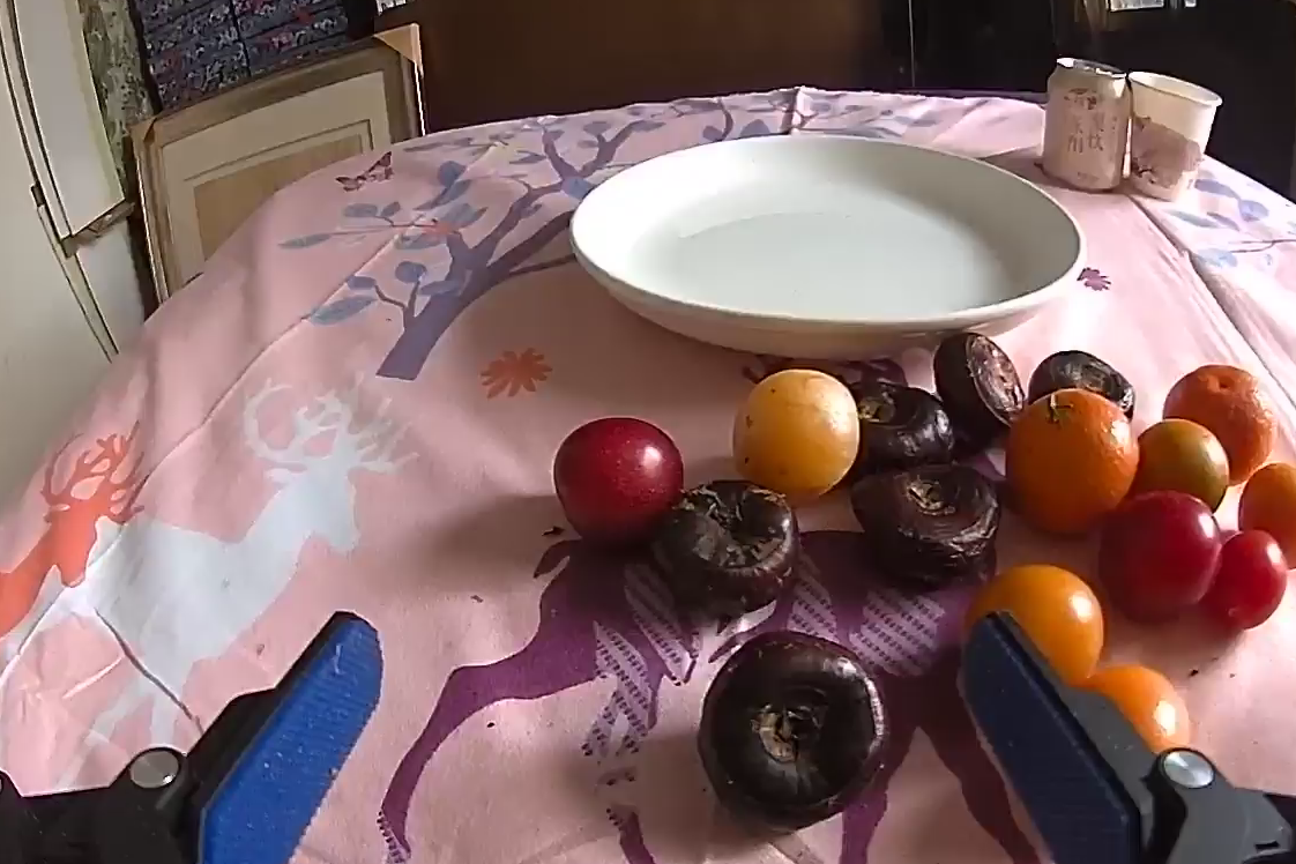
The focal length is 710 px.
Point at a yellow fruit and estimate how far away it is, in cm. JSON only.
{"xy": [796, 432], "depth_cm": 20.6}
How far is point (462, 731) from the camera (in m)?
0.171
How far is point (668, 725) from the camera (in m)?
0.170
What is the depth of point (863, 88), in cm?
112.7
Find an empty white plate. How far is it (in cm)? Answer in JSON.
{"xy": [796, 332], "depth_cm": 24.3}
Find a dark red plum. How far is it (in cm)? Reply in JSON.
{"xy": [617, 476], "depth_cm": 20.2}
